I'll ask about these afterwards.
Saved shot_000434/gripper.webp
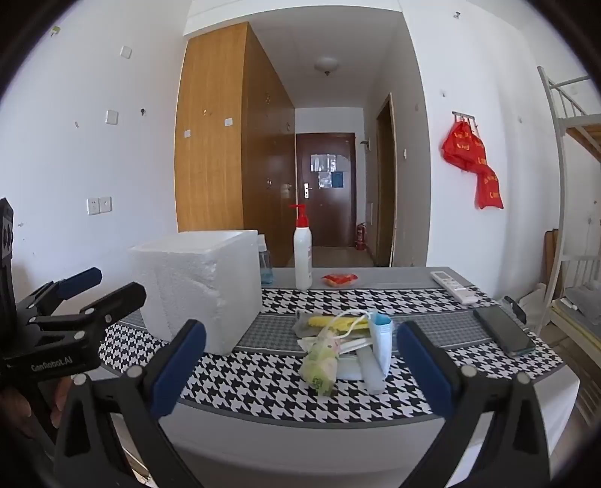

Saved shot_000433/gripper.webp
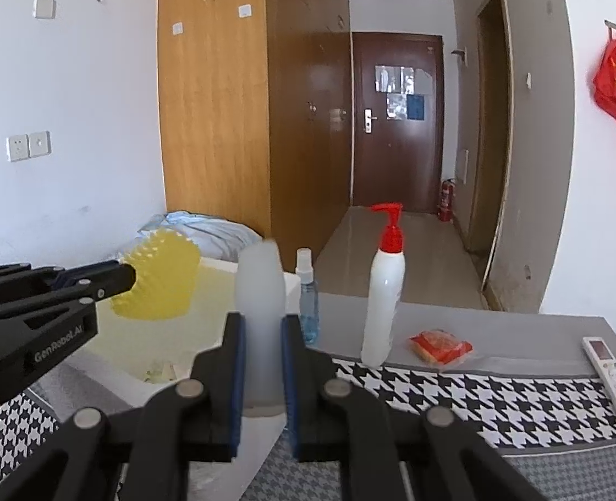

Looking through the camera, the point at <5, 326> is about 95mm away.
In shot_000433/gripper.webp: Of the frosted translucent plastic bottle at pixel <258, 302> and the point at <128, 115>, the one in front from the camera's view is the frosted translucent plastic bottle at pixel <258, 302>.
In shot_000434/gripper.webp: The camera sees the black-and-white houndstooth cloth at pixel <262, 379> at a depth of 267mm.
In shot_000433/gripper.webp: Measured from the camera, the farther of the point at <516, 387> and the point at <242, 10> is the point at <242, 10>.
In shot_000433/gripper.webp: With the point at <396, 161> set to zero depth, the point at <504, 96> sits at -1533mm.
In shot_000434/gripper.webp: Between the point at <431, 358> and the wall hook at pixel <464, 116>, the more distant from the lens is the wall hook at pixel <464, 116>.
